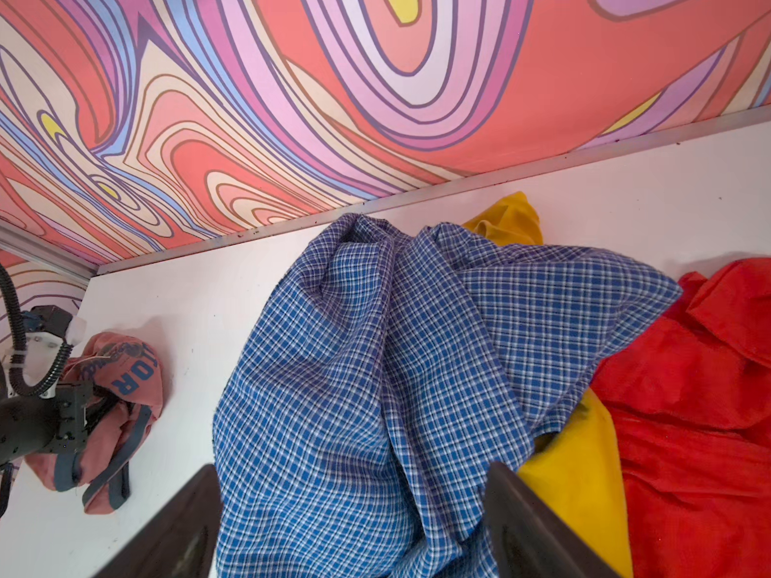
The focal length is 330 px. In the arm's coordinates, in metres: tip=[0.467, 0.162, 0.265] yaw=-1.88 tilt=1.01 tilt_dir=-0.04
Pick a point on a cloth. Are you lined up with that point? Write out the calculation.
Cloth: at (426, 348)
Going straight down, the gripper lands at: (423, 478)
Gap right in the picture ≈ 0.008 m
Gap up in the picture ≈ 0.072 m
Picture right, in the arm's axes = (cos(yaw), sin(yaw)) = (cos(-1.88), sin(-1.88)) = (-0.304, -0.953)
Picture up, in the arm's axes = (-sin(yaw), cos(yaw)) = (0.953, -0.304)
Move = gap right × picture right + gap up × picture up = 0.008 × (-0.304, -0.953) + 0.072 × (0.953, -0.304) = (0.066, -0.030) m
Goal = tip + move = (0.467, 0.162) + (0.066, -0.030) = (0.533, 0.132) m
Length of the move = √(0.066² + (-0.030)²) = 0.072 m
Lined up (within 0.02 m)? 0.072 ≥ 0.02, so no
